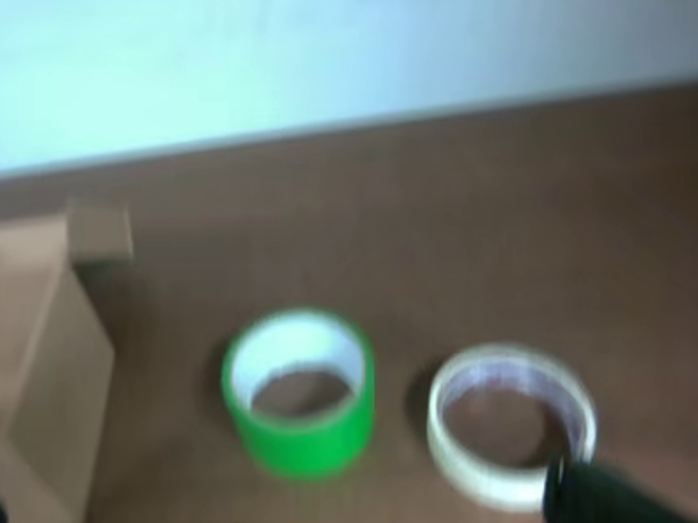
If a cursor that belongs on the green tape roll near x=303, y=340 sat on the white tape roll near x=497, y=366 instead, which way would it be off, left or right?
Right
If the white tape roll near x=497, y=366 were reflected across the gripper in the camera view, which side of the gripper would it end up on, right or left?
Left
